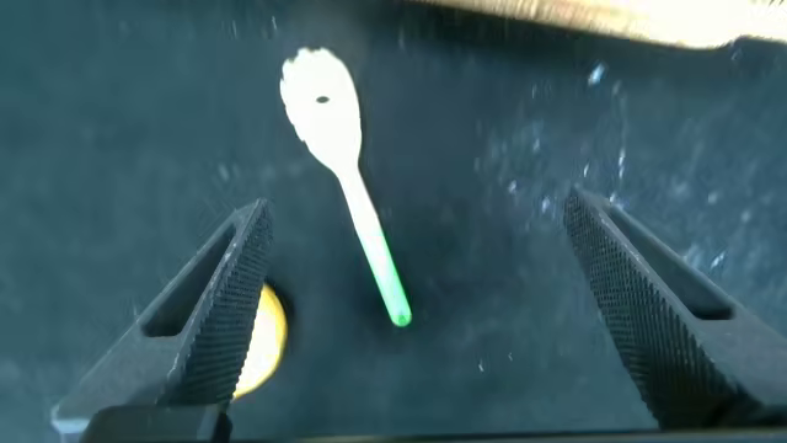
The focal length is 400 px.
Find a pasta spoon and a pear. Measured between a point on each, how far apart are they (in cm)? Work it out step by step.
Pasta spoon: at (348, 198), depth ≈ 23.7 cm
Pear: at (261, 346), depth ≈ 22.3 cm
Difference in the image plane ≈ 9.7 cm
Depth difference = 23.7 − 22.3 = 1.4 cm
Straight-line distance = √(difference in the image plane² + depth difference²) = √(9.7² + 1.4²) = 9.8 cm
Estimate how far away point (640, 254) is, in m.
0.092
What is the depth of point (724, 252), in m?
0.288
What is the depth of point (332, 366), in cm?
28.3
